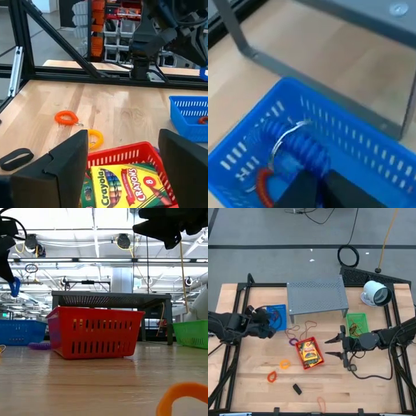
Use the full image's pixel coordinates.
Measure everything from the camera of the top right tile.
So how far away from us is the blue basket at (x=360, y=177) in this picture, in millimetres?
Looks like 256 mm.
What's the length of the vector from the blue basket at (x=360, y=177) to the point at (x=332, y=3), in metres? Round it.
roughly 0.15 m
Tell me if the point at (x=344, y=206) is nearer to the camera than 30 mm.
No.
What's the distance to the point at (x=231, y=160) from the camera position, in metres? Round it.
The depth is 0.25 m.
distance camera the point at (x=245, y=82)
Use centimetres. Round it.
Its depth is about 34 cm.
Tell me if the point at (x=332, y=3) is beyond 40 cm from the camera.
No.
